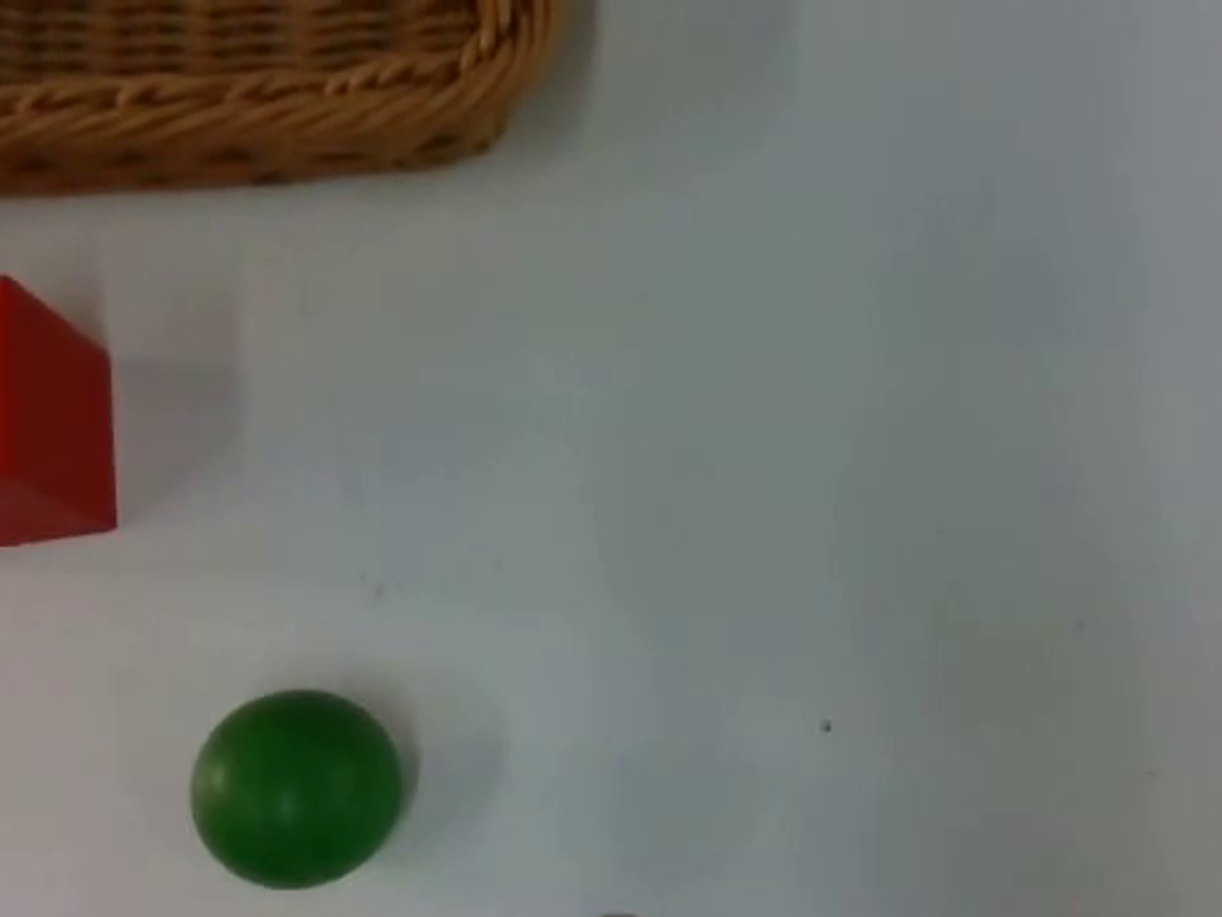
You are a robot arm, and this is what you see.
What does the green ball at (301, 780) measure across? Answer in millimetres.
The green ball at (301, 780): about 44 millimetres.

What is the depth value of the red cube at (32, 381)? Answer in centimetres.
Estimated at 33.8 centimetres.

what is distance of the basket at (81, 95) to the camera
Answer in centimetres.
Around 32.3 centimetres.

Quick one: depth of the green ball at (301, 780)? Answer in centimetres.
About 31.8 centimetres.

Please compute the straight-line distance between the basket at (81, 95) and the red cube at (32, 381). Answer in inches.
Somewhere around 2.5 inches.

